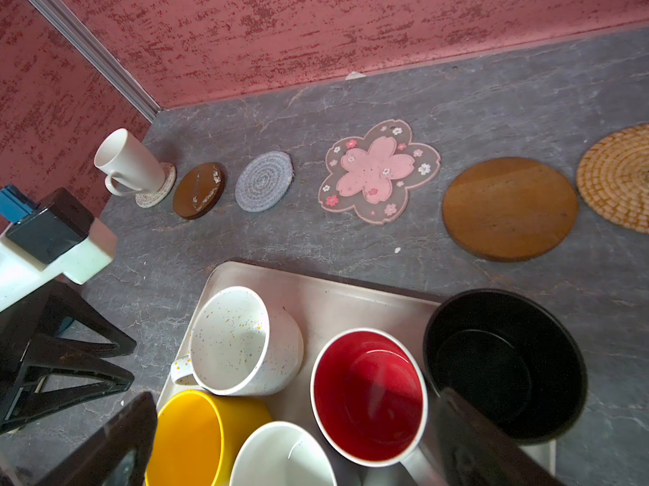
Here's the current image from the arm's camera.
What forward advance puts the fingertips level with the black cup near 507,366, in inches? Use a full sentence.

In the gripper's forward direction, the gap from the tips to the black cup near 507,366 measures 4.3 in.

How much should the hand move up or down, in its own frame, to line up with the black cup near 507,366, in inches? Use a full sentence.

The TCP, moving up or down in the gripper frame to center on the black cup near 507,366, needs to go 3.8 in down.

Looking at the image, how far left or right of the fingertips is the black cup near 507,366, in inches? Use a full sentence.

The lateral offset of the black cup near 507,366 from the gripper fingertips is 7.0 in to the right.

